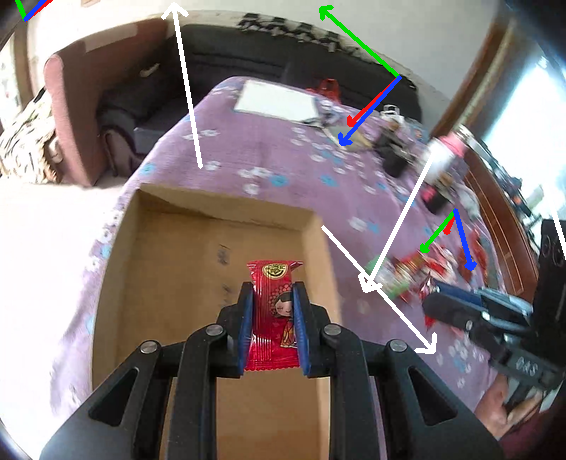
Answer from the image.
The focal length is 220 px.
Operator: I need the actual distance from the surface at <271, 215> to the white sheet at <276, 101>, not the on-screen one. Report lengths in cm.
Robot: roughly 36.5 cm
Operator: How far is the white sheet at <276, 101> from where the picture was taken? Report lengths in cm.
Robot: roughly 45.5 cm
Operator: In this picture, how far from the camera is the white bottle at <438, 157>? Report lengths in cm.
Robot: roughly 39.7 cm
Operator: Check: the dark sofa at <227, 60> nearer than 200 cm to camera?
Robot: yes
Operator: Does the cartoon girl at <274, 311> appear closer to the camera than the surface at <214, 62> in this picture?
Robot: yes
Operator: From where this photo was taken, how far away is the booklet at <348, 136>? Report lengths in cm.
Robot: roughly 44.3 cm
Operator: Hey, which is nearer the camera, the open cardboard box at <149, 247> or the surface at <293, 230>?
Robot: the open cardboard box at <149, 247>
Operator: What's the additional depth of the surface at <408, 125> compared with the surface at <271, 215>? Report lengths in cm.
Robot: roughly 76.0 cm
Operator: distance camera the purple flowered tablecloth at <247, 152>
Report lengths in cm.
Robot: roughly 32.3 cm
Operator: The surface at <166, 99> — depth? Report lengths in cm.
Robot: roughly 102.7 cm
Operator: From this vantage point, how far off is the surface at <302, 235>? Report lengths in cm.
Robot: roughly 25.9 cm
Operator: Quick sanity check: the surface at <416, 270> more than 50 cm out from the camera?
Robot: no
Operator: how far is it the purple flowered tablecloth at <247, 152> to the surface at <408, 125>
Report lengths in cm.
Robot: roughly 119.8 cm
